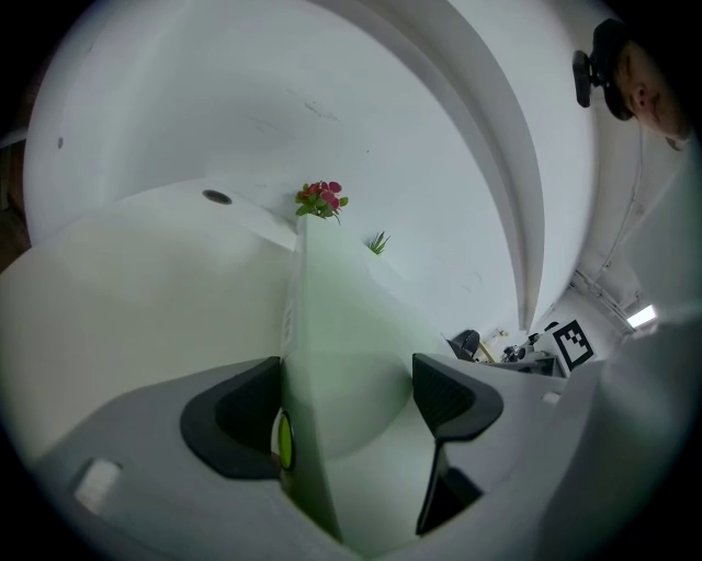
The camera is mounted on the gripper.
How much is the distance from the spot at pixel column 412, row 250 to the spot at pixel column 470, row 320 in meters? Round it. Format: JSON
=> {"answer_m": 0.98}
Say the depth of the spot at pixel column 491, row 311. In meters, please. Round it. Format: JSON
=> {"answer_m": 1.20}
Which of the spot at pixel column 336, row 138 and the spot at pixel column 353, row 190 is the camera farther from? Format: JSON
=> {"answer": "spot at pixel column 353, row 190"}
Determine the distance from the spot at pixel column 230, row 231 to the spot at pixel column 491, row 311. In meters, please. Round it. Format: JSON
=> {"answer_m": 1.78}
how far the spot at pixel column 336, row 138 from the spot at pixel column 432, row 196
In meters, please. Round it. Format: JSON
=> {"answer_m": 0.36}
